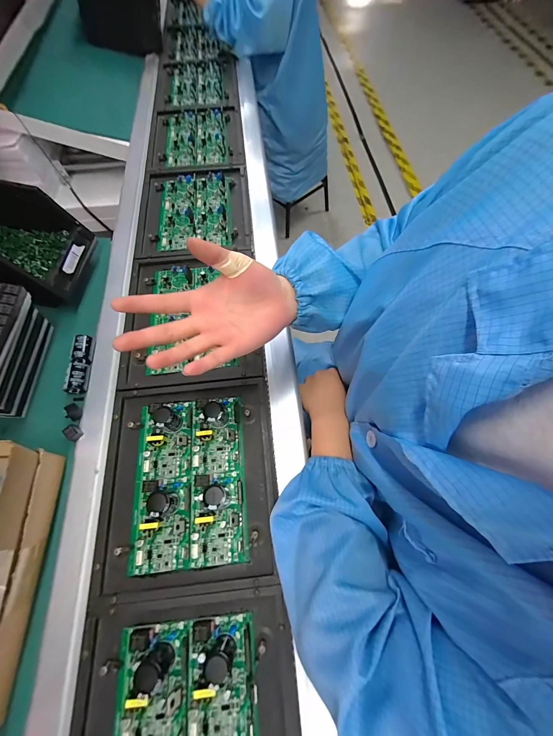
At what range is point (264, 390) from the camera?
1.470 ft

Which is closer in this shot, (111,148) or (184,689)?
(184,689)

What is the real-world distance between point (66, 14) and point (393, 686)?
5.185ft

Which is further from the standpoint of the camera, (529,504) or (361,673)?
(361,673)

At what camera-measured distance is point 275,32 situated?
0.862 m

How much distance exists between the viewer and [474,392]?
0.164 m

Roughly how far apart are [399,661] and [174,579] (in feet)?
0.845

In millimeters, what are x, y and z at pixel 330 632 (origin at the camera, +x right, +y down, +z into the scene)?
(48, 238, 255)

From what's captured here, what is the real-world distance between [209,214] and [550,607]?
715 millimetres

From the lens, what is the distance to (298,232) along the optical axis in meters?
1.642

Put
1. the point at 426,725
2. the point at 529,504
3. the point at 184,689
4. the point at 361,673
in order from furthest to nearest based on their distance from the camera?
1. the point at 184,689
2. the point at 361,673
3. the point at 426,725
4. the point at 529,504

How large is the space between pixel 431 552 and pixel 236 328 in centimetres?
27.1

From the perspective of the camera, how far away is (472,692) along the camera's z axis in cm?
19.0

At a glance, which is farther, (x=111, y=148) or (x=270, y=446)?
(x=111, y=148)

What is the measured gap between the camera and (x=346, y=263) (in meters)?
0.349

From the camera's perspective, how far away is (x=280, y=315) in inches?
12.41

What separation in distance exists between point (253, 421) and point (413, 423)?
0.248 m

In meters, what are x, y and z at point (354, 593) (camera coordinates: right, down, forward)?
(0.073, 0.214, 0.269)

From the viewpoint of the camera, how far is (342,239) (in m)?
1.920

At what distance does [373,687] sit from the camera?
222mm

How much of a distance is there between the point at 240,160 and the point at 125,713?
942 mm

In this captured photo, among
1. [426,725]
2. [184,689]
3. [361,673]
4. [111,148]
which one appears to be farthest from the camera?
[111,148]

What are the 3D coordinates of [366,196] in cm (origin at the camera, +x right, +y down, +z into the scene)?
(55.1, -105.5, 174.6)
